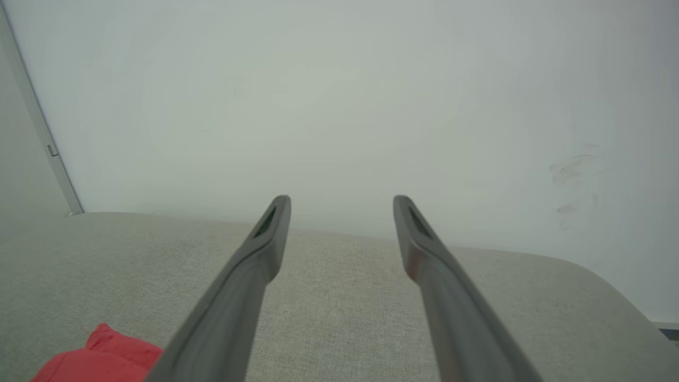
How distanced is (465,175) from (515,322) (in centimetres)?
34.4

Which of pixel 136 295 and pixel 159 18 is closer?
pixel 136 295

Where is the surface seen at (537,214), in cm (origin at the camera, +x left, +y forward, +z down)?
(-45.9, 58.7, 6.0)

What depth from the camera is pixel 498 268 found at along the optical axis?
0.410 meters

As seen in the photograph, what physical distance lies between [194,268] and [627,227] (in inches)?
35.34

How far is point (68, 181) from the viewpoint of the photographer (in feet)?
2.682

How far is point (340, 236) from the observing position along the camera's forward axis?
1.687 ft

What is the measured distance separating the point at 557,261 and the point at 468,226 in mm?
201

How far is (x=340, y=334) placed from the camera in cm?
29.0

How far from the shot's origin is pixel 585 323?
308 millimetres

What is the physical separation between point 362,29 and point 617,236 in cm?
74.0

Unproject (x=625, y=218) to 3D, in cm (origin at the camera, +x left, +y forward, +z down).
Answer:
(-65.0, 55.3, 6.8)

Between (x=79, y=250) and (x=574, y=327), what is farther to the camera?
(x=79, y=250)

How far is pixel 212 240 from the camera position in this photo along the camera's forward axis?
471 millimetres

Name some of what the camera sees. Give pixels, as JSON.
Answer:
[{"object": "garment", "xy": [101, 358]}]

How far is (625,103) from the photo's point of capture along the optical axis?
0.477 m

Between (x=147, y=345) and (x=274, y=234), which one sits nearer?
(x=274, y=234)

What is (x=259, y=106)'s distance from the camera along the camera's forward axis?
607 millimetres
